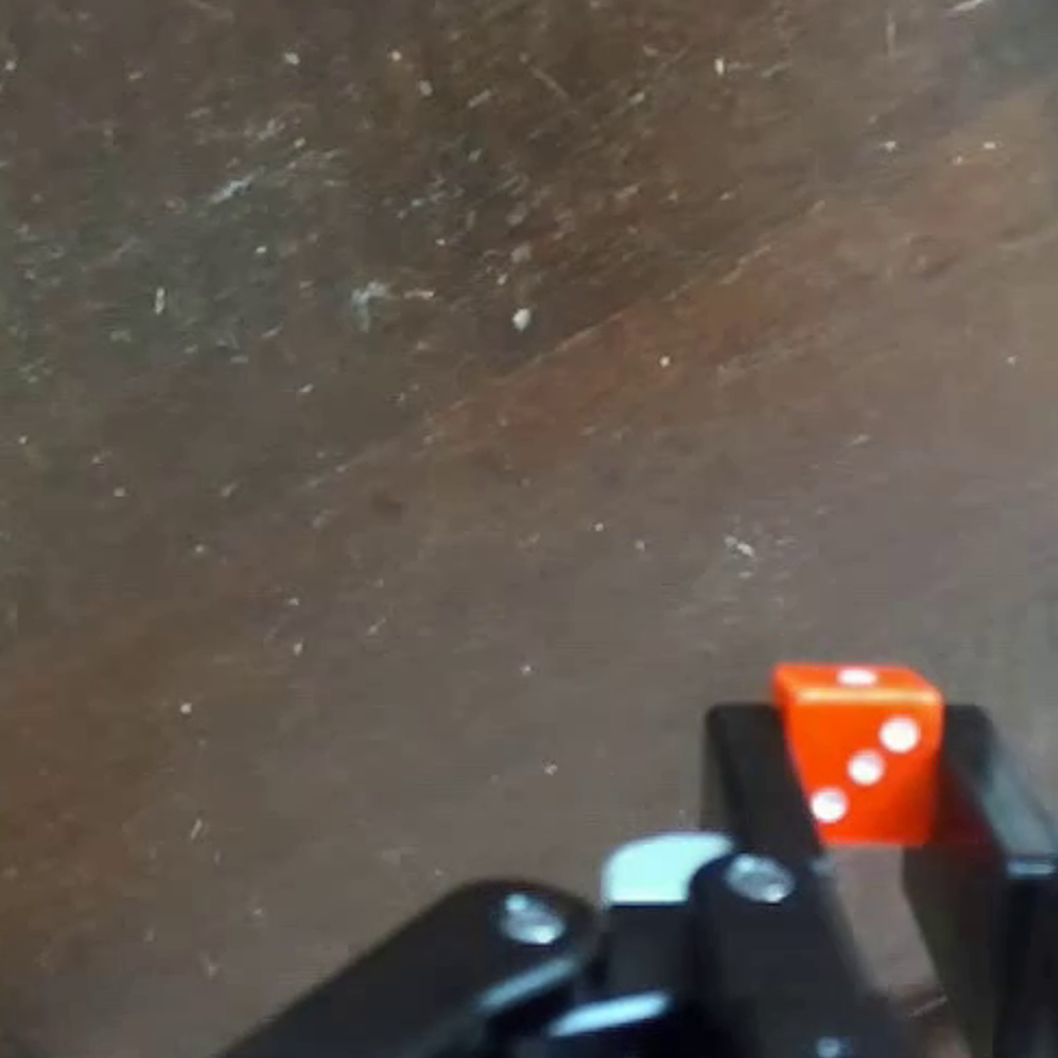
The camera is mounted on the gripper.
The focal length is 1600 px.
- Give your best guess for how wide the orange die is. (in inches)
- 0.6 in
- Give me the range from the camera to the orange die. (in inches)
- 6.3 in
